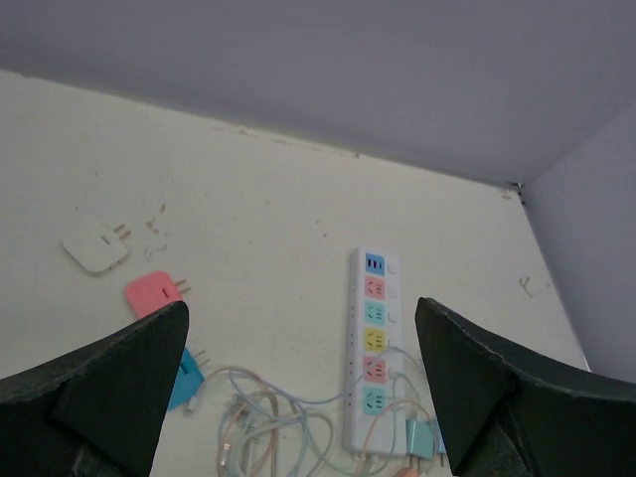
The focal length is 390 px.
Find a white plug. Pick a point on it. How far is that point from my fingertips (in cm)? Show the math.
Where the fingertips would meet: pixel (303, 305), depth ~ 14.8 cm
White plug: pixel (95, 245), depth ~ 47.9 cm
Forward = object depth - fingertip depth = 47.9 - 14.8 = 33.1 cm
Right of the fingertips ~ -27.7 cm
Down from the fingertips ~ -1.9 cm
Total distance = sqrt(forward**2 + right**2 + down**2) = sqrt(33.1**2 + (-27.7)**2 + (-1.9)**2) = 43.2 cm
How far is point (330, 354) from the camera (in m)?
0.545
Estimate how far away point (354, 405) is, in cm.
49.4
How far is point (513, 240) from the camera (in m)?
0.838
